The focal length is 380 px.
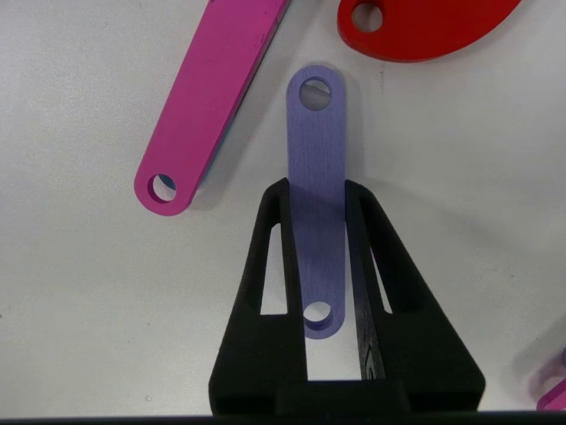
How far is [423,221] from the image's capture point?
5.07 inches

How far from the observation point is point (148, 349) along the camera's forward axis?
6.06 inches

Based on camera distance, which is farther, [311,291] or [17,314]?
[17,314]

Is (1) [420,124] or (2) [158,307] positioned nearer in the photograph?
(1) [420,124]

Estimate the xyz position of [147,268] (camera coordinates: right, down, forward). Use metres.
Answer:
(-0.051, 0.021, 0.145)

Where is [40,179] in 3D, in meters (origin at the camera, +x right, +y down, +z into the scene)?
(-0.089, -0.012, 0.141)

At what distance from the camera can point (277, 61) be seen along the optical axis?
12.1cm

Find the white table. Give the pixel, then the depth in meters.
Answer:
[36,295], 0.153 meters

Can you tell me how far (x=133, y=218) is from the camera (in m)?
0.141

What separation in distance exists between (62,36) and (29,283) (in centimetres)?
9.4

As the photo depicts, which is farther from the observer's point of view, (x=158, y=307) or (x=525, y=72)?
(x=158, y=307)

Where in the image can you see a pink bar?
(212, 100)

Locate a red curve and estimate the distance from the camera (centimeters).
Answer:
(424, 29), 10.8 centimeters

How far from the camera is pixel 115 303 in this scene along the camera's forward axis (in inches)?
5.91

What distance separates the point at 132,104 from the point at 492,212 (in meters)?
0.127

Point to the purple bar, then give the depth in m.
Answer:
(316, 177), 0.115 m

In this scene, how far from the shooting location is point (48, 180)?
0.461 ft

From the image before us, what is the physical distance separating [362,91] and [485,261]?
0.072 m

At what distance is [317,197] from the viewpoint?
11.6 centimetres

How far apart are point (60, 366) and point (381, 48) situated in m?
0.174

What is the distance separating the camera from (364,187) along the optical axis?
11.6 cm
